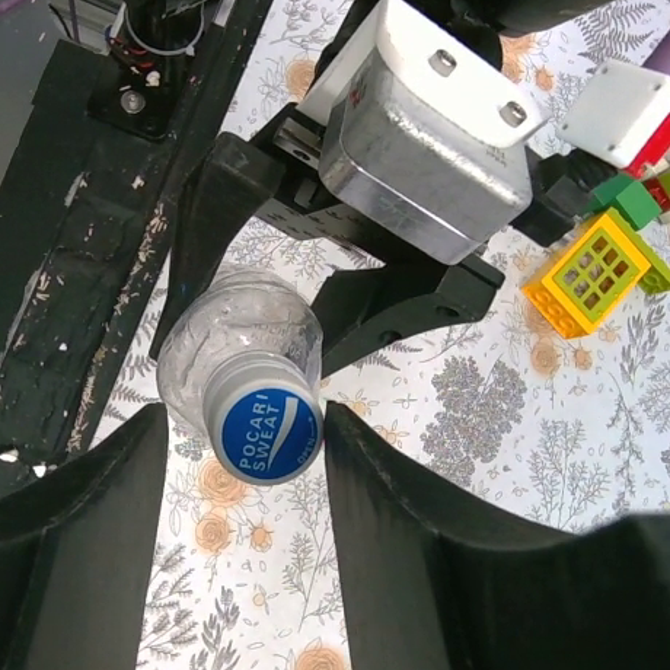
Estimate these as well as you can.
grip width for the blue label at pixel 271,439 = 2.5 centimeters
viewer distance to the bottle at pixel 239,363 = 15.7 centimeters
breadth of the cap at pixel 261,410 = 2.8 centimeters
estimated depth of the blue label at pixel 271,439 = 14.3 centimeters
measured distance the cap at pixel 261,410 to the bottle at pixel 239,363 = 2.0 centimeters
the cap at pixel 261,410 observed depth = 14.2 centimeters
